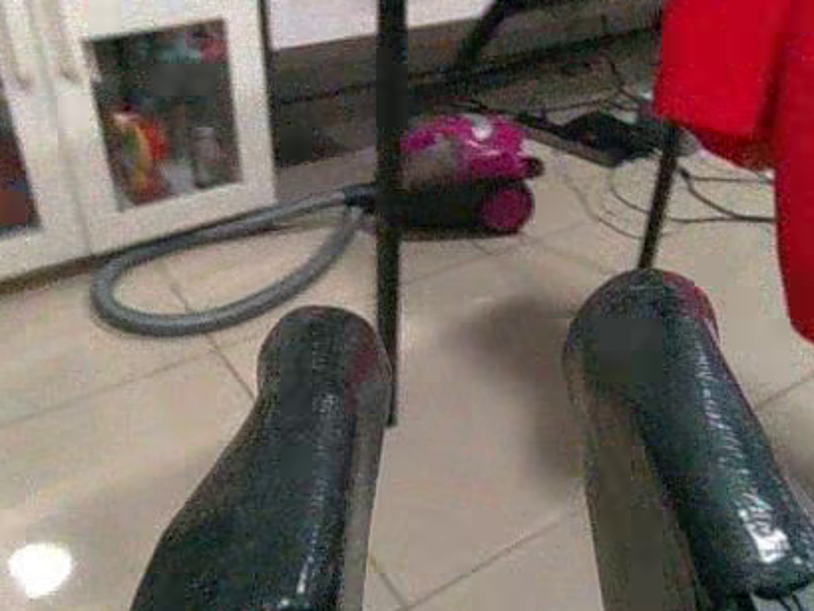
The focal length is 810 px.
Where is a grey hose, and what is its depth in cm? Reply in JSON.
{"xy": [136, 321], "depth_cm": 125.8}
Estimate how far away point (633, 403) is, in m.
0.076
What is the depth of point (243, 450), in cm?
7.6
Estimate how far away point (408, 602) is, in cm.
89.7
